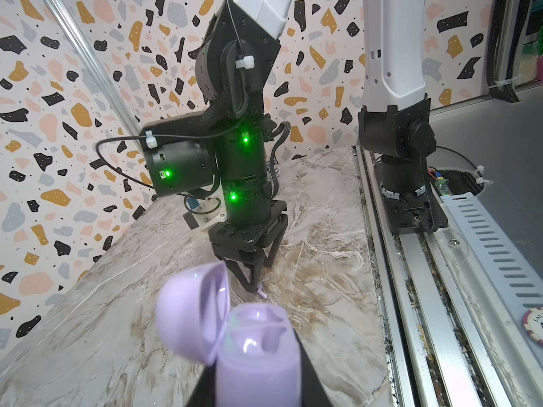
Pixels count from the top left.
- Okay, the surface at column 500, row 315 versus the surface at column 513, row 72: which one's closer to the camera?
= surface at column 500, row 315
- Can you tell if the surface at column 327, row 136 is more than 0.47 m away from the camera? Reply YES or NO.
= YES.
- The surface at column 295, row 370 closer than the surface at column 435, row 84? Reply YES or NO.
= YES.
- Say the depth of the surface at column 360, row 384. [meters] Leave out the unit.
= 0.223
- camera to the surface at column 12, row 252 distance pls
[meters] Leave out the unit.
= 0.479
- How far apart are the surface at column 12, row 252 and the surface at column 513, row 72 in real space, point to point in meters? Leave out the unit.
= 1.173
